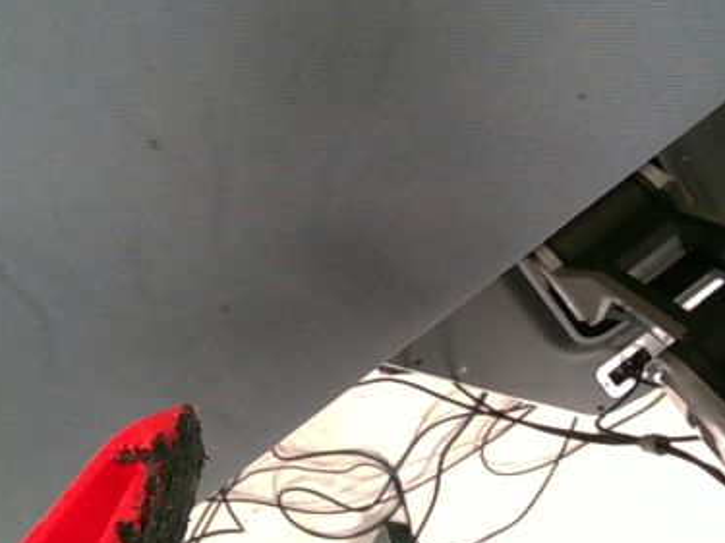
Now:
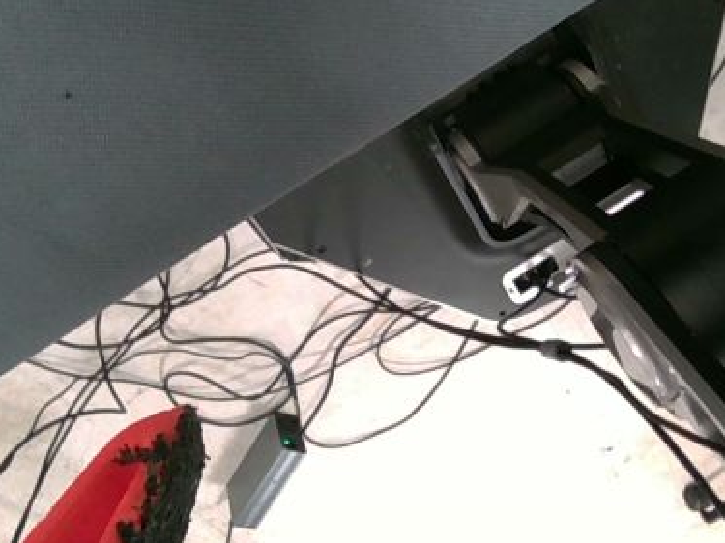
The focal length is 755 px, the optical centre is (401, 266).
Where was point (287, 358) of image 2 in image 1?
[393, 467]
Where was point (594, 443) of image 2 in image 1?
[717, 533]
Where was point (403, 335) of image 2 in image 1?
[504, 436]
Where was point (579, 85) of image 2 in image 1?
[648, 184]
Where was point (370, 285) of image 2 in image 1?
[466, 391]
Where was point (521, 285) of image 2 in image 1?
[616, 378]
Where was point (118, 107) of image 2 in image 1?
[261, 313]
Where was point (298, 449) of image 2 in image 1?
out of view
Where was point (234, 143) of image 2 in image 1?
[346, 329]
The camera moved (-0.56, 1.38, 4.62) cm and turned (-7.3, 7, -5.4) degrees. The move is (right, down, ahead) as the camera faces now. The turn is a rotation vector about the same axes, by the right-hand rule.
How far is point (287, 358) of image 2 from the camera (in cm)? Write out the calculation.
In image 1: (393, 467)
Lens distortion: small
Without the rotation = (393, 467) rotated by (7.3, -7, 5.4) degrees = (287, 362)
Parallax in y = 362 - 358 = 4 px, too small to triangulate
Depth by eye ≈ 131.7 cm
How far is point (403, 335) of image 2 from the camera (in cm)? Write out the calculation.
In image 1: (504, 436)
Lens distortion: small
Without the rotation = (504, 436) rotated by (7.3, -7, 5.4) degrees = (399, 341)
Parallax in y = 341 - 335 = 6 px, too small to triangulate
Depth by eye ≈ 132.5 cm
